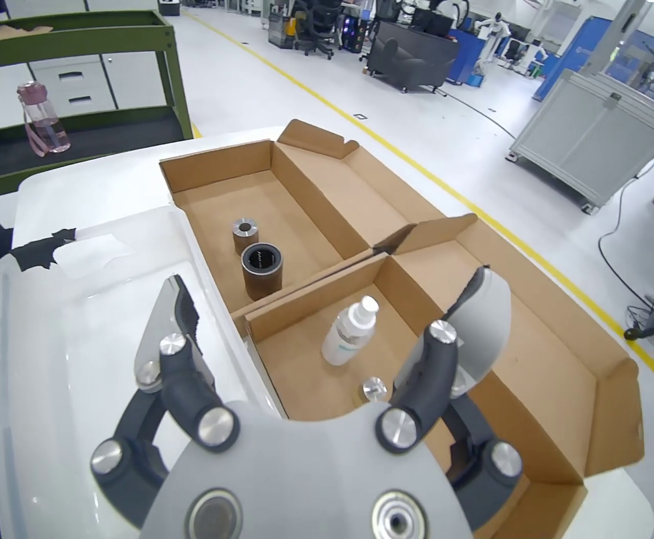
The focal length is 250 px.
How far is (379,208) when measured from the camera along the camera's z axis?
0.477 metres

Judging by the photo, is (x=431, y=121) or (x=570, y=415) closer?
(x=570, y=415)

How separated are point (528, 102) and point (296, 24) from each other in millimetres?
3968

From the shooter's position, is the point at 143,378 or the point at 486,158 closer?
the point at 143,378

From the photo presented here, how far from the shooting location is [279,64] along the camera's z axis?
2.875 meters

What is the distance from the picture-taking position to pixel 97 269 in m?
0.301

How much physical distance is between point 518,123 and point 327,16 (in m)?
2.990

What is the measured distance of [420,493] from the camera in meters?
0.047

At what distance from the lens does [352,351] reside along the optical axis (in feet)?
0.858

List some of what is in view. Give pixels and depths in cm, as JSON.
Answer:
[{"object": "small silver metal disc", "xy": [374, 388], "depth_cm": 28.9}]

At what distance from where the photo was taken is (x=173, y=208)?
0.303 metres

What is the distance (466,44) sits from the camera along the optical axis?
3.177 m

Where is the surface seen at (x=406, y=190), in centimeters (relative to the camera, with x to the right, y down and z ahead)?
(19.4, -15.1, 53.5)

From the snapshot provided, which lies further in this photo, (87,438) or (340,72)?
(340,72)

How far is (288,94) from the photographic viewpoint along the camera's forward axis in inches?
91.95

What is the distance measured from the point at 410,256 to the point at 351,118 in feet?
7.421

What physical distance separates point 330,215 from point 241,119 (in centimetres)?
189.5

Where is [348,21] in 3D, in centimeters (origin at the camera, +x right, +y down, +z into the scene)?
(47.7, -379.5, 368.7)
